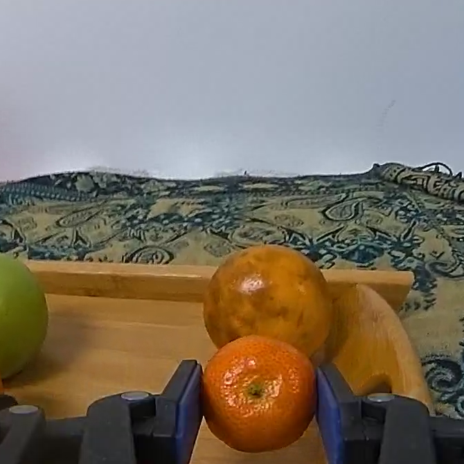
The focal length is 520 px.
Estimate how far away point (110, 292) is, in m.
0.283
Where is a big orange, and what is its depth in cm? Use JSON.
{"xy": [259, 382], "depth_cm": 12.8}
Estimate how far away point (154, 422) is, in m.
0.099
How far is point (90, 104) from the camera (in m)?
0.601
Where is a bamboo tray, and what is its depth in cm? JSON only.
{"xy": [125, 326], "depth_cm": 25.9}
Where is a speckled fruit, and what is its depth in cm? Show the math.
Pixel: (271, 291)
Endpoints: (206, 292), (332, 304)
Size in pixels = √((332 - 206)² + (304 - 292)²) = 127 px
Real size ≈ 5.2 cm
Distance = focal length × real size / size in pixels = 520 × 5.2 / 127 = 21.3 cm
